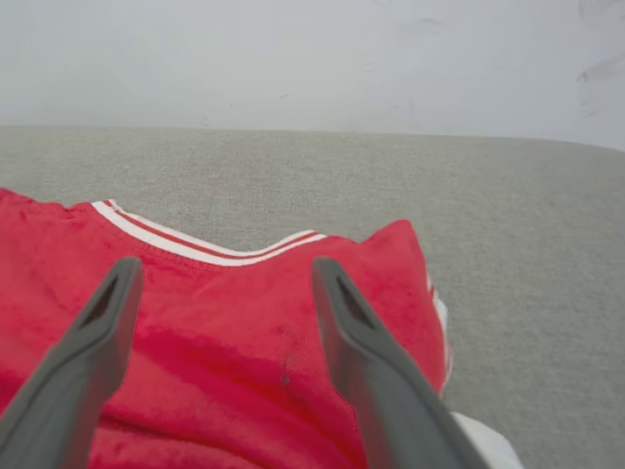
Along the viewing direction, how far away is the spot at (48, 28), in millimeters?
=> About 501 mm.
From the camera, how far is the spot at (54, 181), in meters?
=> 0.30 m, roughly.
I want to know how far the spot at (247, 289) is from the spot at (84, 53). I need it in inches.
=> 19 in or so.
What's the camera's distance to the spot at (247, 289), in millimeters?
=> Looks like 206 mm.
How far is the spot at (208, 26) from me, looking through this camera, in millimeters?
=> Roughly 516 mm.
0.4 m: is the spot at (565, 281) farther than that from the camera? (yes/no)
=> No.
